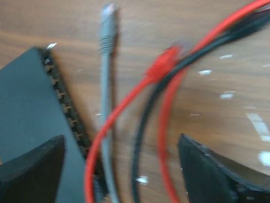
Tell me if the plug at column 107, row 25 is further right than the fingers. True or false?
false

How far does the arm still need to advance before the fingertips are even with the plug at column 107, row 25? In inches, please. Digits only.
4.3

